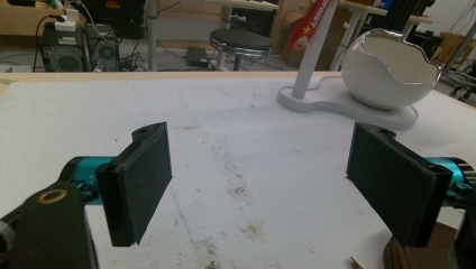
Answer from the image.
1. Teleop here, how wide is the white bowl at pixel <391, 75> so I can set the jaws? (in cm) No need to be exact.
13 cm, roughly.
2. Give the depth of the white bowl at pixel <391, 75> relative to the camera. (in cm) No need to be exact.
About 33 cm from the camera.
